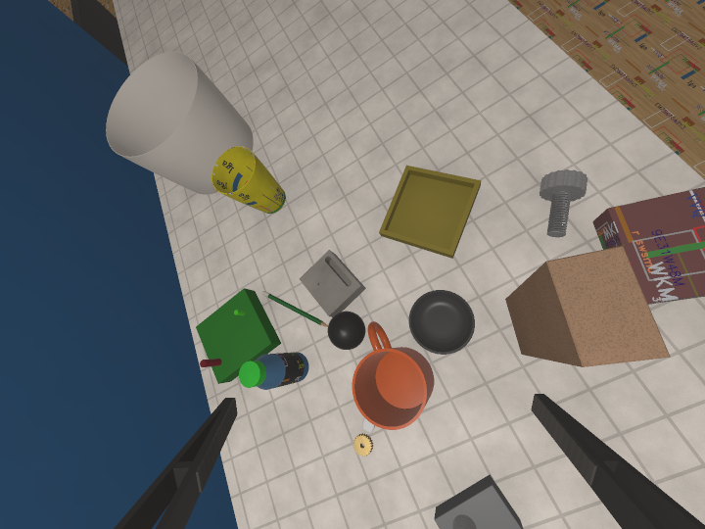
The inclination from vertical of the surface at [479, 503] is 90 degrees.
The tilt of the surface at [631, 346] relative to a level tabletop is 0 degrees.
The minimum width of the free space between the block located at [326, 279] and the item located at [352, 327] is 0.007 metres.
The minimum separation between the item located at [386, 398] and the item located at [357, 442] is 0.048 metres.
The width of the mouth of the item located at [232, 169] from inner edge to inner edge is 0.076 metres.
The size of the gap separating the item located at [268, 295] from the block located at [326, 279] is 0.015 metres.
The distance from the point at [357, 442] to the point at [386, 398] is 0.068 metres.
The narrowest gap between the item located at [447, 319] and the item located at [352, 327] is 0.060 metres.
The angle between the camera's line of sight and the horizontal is 67 degrees.
